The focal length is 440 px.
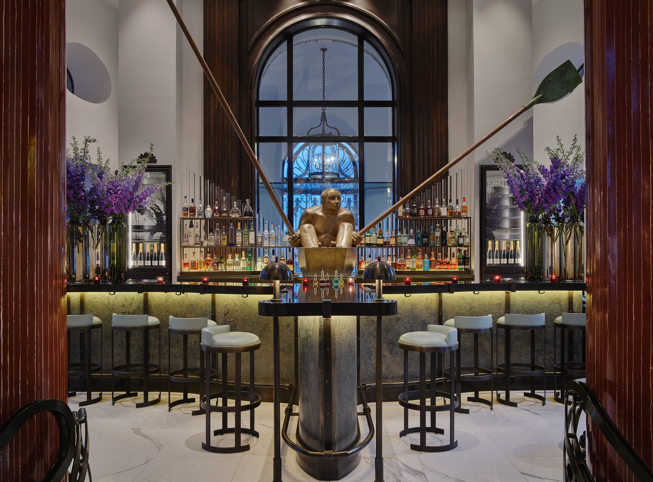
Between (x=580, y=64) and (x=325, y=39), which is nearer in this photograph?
(x=580, y=64)

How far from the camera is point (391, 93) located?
25.3 ft

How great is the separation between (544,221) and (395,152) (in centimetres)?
308

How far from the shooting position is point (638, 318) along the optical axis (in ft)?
5.07

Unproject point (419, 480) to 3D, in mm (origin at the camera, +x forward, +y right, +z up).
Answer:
(2712, 574, -1483)

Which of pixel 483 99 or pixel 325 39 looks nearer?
pixel 483 99

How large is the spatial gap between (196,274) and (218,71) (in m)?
3.14

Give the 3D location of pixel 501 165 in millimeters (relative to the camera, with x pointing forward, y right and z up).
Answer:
(5610, 2237, 965)

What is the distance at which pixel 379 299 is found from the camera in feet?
8.24

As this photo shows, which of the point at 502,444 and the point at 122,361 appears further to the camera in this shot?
the point at 122,361

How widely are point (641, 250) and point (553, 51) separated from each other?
628 centimetres

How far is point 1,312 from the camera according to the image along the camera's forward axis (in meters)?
1.52

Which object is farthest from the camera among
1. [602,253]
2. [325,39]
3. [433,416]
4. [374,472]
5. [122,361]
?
[325,39]

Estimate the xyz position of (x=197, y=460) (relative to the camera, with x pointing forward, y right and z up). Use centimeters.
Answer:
(300, -89, -150)

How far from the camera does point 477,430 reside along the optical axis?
11.6 ft

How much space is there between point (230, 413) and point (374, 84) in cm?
651

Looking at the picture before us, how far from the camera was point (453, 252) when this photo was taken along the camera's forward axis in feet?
21.2

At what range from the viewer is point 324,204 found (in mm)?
4165

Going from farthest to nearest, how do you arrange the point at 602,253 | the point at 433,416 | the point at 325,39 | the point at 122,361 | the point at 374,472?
the point at 325,39 > the point at 122,361 > the point at 433,416 > the point at 374,472 > the point at 602,253

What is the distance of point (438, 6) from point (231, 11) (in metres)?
3.24

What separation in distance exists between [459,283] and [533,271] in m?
1.16

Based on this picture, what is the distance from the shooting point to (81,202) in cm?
462

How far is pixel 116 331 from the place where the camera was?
4.66 meters
